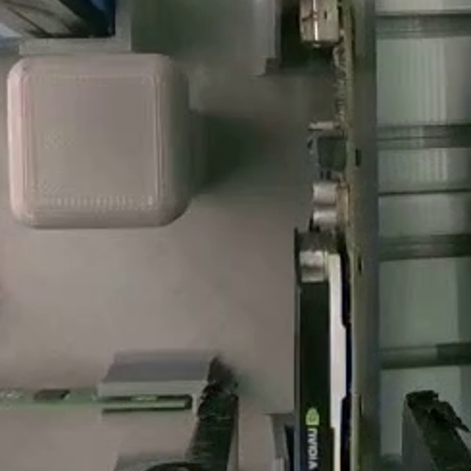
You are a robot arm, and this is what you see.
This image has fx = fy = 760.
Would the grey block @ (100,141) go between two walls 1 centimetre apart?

no

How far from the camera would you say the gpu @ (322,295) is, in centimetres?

approx. 19.3 centimetres

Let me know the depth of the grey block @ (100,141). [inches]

approx. 4.9 inches

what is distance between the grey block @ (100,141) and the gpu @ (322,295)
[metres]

approx. 0.087 metres

